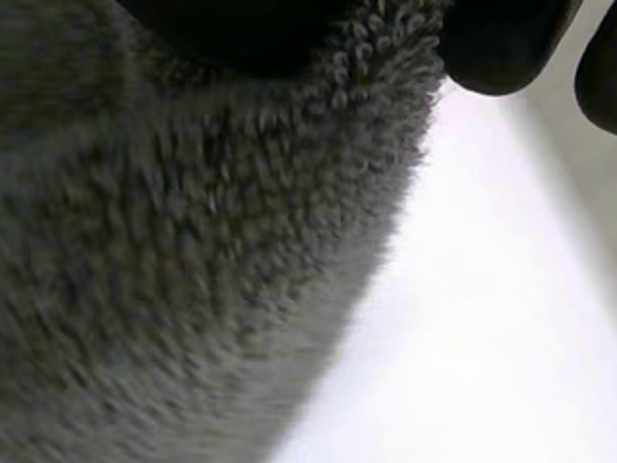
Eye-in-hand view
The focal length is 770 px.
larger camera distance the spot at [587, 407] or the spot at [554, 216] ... The spot at [554, 216]
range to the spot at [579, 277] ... 0.620 m
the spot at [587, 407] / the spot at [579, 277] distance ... 0.114 m
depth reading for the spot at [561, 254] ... 0.617 m
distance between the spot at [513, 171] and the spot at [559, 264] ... 0.086 m
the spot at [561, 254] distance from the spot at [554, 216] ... 0.039 m
